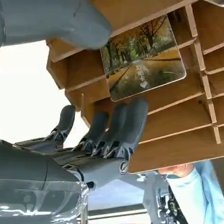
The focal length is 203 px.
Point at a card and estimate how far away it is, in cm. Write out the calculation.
Position in the image: (144, 58)
Edge pixels: (104, 70), (176, 46)
Size in the image = √((176 − 104)² + (70 − 46)²) = 76 px
True size ≈ 5.4 cm
Depth = focal length × true size ÷ size in the image = 203 × 5.4 ÷ 76 = 14.4 cm
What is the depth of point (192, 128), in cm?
17.7
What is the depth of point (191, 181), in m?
0.746
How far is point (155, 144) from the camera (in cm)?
21.5
